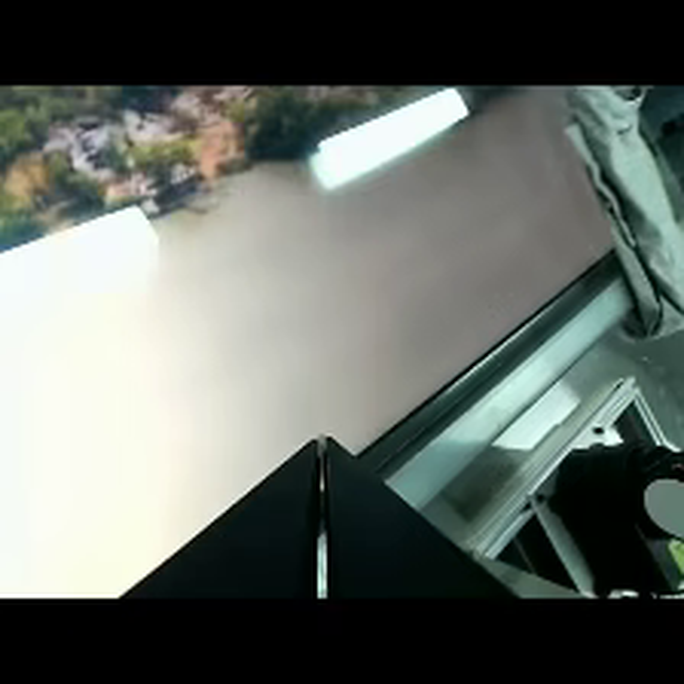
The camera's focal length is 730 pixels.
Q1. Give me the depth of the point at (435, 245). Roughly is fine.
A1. 72 cm

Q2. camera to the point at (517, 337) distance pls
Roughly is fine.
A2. 77 cm

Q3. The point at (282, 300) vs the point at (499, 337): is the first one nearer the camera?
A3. yes

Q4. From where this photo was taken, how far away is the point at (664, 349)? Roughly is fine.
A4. 92 cm

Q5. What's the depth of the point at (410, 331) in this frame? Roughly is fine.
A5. 67 cm

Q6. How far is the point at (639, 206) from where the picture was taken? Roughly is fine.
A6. 96 cm

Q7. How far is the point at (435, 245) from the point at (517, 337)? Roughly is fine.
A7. 14 cm

